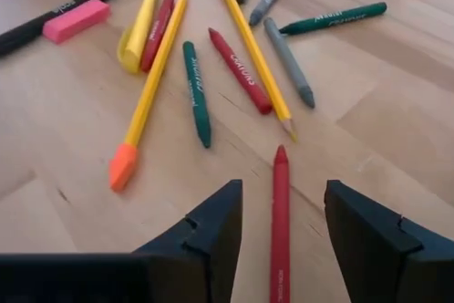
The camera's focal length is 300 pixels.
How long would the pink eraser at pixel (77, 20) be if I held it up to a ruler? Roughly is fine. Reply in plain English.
Roughly 5 cm at its longest.
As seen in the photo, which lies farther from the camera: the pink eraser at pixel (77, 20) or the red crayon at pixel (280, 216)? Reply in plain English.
It would be the pink eraser.
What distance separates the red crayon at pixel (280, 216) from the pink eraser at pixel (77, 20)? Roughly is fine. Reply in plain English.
~21 cm
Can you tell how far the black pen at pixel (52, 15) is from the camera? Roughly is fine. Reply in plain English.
Looks like 22 cm.
